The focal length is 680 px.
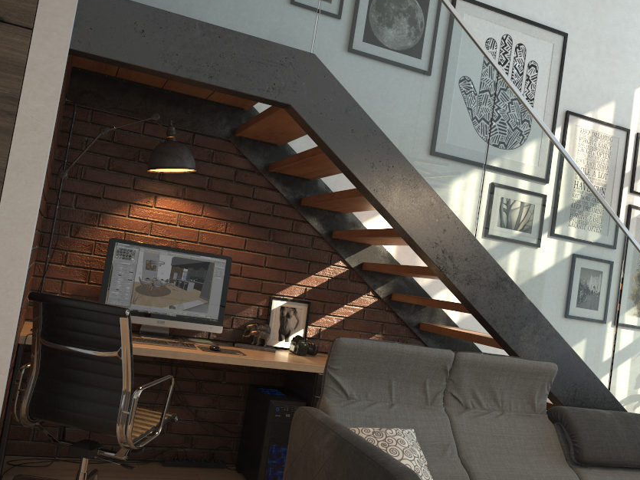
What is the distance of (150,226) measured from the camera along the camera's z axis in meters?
4.12

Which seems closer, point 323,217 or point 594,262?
point 594,262

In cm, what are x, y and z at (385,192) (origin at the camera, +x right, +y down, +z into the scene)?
(32, -24, 333)

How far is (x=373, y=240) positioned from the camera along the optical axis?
4147mm

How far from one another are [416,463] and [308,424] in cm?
48

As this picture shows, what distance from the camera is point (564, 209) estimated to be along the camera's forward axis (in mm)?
3781

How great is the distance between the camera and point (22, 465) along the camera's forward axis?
3703 mm

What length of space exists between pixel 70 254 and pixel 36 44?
160cm

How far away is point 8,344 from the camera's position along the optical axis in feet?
8.51

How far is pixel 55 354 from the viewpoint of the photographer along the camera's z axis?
2.99 m

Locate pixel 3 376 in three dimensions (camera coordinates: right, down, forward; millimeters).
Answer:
(-1183, 512, 2588)

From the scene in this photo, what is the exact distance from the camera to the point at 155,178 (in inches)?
162

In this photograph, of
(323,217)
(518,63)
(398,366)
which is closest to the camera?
(398,366)

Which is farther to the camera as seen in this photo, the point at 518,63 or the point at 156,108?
the point at 518,63

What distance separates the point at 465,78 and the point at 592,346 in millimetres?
1690

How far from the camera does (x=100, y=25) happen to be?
9.38ft

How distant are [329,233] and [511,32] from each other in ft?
6.90

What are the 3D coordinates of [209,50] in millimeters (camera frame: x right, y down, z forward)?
(-488, -837, 3022)

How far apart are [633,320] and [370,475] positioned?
7.81ft

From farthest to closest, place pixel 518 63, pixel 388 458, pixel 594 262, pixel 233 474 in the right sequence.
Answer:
pixel 518 63, pixel 233 474, pixel 594 262, pixel 388 458

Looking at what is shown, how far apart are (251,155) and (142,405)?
1.66 meters

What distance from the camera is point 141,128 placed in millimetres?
4092

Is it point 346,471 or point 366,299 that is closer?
point 346,471
